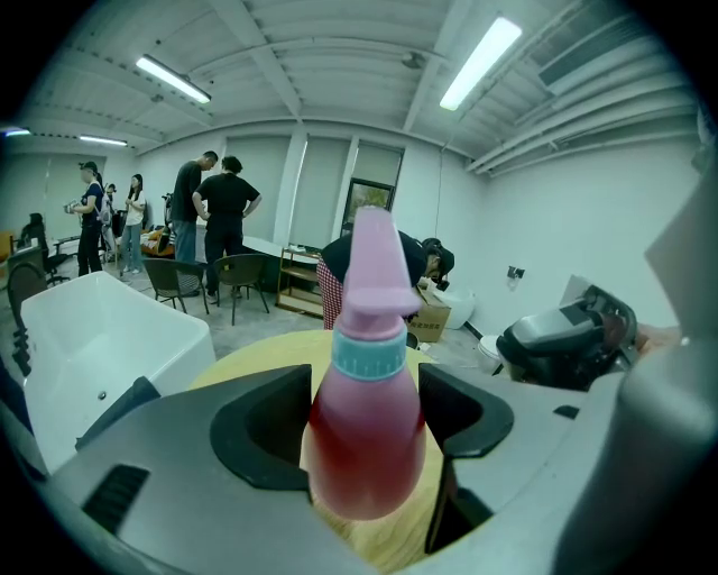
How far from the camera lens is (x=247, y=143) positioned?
207.5cm

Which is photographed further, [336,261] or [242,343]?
[242,343]

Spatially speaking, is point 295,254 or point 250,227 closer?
point 295,254

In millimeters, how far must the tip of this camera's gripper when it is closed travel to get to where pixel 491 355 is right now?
1265

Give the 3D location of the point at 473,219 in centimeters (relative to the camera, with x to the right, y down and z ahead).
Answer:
(177.9, -103.3, 227.3)

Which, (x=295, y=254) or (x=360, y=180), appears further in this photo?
(x=360, y=180)

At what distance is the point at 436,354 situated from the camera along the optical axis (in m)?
1.53

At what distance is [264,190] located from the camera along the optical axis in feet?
7.73

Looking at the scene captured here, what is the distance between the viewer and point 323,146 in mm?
2226

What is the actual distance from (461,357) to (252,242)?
2885 millimetres

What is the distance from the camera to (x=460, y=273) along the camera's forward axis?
2.47 m

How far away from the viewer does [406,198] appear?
7.557ft

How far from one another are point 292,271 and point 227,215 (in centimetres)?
89.9

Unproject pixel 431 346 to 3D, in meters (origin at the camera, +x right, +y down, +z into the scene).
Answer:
(0.741, 0.643, 1.643)

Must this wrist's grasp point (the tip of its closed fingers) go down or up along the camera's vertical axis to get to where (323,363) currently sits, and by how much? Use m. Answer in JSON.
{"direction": "down", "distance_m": 0.105}

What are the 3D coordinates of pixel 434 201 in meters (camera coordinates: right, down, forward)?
(1.113, -1.260, 2.277)

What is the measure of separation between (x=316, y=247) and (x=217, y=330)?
1879mm

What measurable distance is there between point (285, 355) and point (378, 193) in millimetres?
2716

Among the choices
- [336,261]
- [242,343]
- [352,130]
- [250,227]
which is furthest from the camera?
[250,227]

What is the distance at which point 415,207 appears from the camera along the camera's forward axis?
91.43 inches

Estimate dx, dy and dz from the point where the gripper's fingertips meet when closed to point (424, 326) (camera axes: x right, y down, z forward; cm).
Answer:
(63.4, 35.9, 150.6)

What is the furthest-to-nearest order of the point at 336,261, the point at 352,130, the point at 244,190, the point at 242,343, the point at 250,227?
the point at 250,227 → the point at 352,130 → the point at 244,190 → the point at 242,343 → the point at 336,261

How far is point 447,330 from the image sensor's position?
203.2 centimetres

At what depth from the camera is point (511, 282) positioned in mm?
1590

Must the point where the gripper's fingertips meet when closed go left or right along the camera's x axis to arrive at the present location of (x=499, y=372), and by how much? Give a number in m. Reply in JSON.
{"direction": "right", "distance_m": 0.792}

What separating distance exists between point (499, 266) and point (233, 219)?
312.1 cm

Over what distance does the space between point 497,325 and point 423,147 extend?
270.3cm
